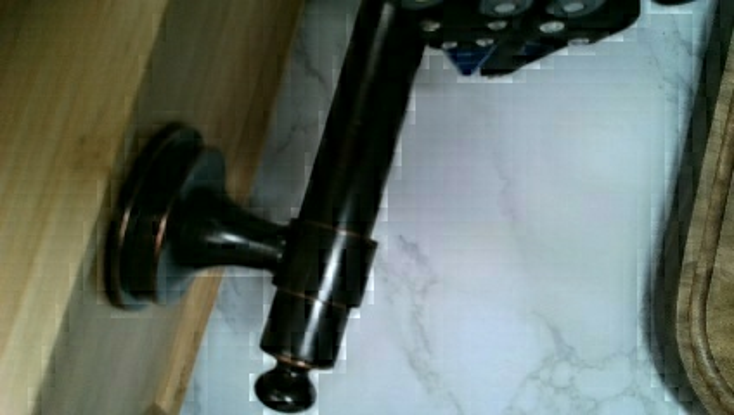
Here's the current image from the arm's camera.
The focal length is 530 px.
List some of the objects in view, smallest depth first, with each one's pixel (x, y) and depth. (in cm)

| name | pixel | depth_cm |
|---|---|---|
| light wooden board | [703, 317] | 22.2 |
| wooden cutting board | [693, 291] | 22.3 |

